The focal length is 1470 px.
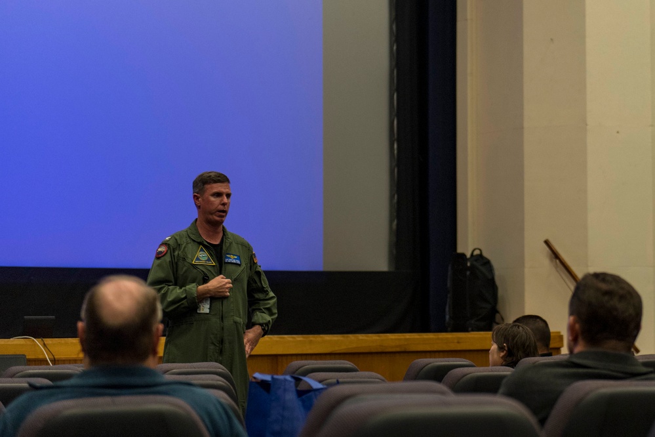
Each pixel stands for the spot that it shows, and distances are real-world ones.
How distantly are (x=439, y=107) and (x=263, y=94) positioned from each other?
154cm

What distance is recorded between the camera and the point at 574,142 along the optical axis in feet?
35.6

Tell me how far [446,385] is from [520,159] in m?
7.46

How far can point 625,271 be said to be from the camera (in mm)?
10715

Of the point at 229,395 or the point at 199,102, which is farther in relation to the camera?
the point at 199,102

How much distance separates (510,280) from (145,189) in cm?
285

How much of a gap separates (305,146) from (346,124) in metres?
0.47

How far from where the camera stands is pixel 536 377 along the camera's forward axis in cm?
326

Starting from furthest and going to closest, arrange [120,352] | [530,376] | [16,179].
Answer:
[16,179], [530,376], [120,352]

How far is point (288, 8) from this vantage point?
11121mm

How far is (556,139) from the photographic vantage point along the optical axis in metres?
10.9

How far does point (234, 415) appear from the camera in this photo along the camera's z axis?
9.43 ft

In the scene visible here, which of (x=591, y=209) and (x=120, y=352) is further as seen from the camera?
(x=591, y=209)

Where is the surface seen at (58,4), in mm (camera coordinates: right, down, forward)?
(-1843, -1464, 10035)

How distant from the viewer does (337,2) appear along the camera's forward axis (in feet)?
37.7

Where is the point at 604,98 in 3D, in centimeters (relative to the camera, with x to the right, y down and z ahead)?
(205, -88, 1083)

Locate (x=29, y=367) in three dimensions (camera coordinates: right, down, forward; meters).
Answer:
(-0.92, 0.46, 4.54)

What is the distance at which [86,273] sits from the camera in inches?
392

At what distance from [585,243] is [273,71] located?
264 centimetres

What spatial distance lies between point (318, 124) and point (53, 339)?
371 centimetres

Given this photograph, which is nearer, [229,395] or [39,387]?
[39,387]

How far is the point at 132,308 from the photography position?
2677 mm

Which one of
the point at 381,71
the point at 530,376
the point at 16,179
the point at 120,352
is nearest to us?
the point at 120,352
